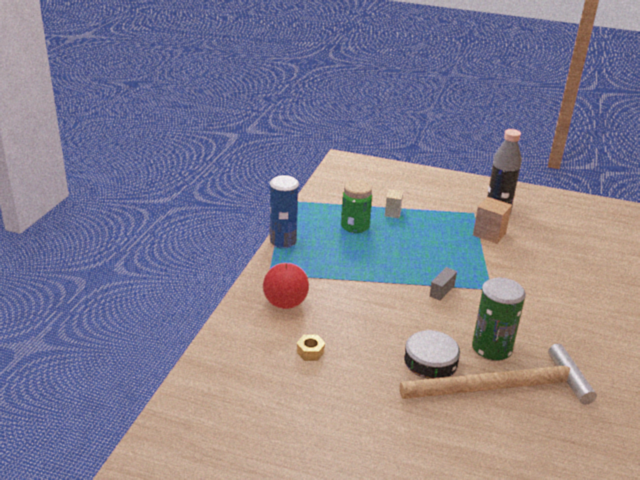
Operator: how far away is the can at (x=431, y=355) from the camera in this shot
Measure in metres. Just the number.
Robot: 1.16
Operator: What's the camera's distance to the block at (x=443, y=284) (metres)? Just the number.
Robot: 1.33
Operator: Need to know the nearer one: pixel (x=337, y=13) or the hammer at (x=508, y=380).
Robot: hammer at (x=508, y=380)
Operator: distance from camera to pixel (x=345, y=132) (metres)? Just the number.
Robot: 3.65
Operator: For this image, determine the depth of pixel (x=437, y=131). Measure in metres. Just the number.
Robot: 3.70
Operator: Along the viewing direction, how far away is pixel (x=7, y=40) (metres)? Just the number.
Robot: 2.49
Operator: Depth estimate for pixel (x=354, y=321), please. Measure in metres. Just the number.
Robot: 1.28
